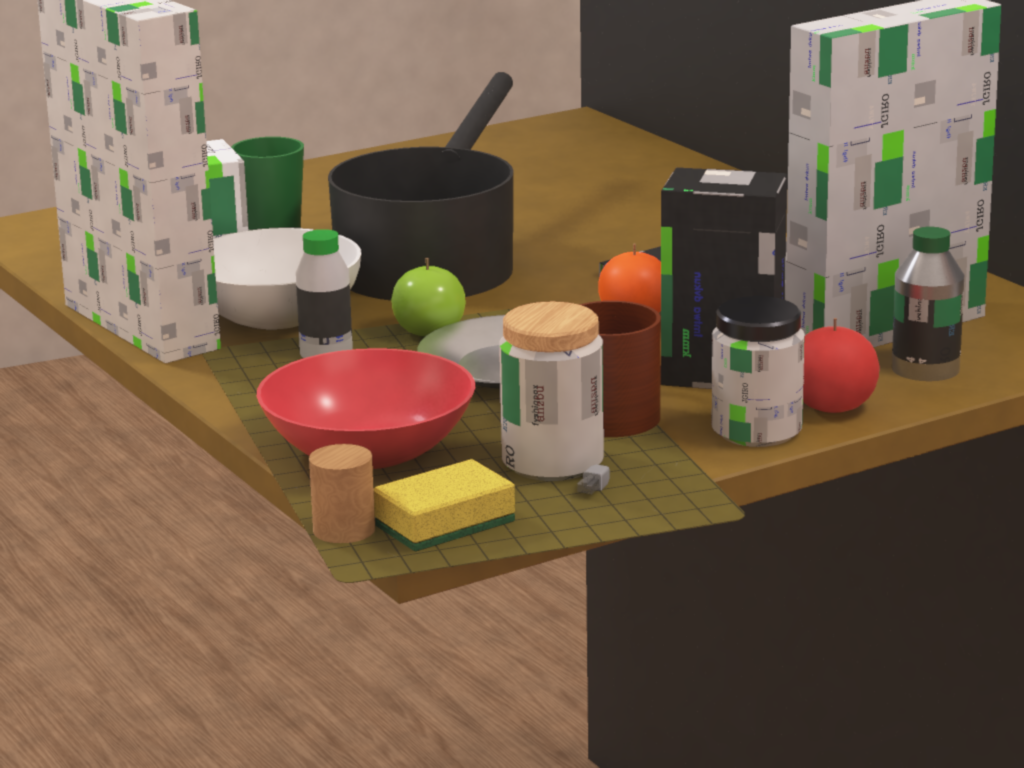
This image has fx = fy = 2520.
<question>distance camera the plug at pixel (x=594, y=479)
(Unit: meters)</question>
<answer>The range from the camera to the plug at pixel (x=594, y=479) is 1.87 meters.</answer>
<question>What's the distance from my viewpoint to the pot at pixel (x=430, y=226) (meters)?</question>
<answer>The pot at pixel (x=430, y=226) has a depth from the camera of 2.23 meters.</answer>
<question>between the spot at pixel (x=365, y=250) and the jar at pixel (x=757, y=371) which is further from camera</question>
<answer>When the spot at pixel (x=365, y=250) and the jar at pixel (x=757, y=371) are compared by camera distance, the farther is the spot at pixel (x=365, y=250).</answer>
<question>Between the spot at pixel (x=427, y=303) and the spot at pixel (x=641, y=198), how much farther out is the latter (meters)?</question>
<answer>The range offset of the spot at pixel (x=641, y=198) beyond the spot at pixel (x=427, y=303) is 0.38 meters.</answer>
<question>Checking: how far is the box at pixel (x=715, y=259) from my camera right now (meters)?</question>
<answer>Seen from the camera, the box at pixel (x=715, y=259) lies at a depth of 2.01 meters.</answer>
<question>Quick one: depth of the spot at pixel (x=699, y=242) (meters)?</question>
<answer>The camera's distance to the spot at pixel (x=699, y=242) comes out to 2.01 meters.</answer>
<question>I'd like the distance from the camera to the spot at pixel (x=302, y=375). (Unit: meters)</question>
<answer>Judging by eye, the spot at pixel (x=302, y=375) is 1.99 meters from the camera.</answer>
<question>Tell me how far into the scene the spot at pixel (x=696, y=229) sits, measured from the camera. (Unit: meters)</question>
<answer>The estimated depth of the spot at pixel (x=696, y=229) from the camera is 2.01 meters.</answer>
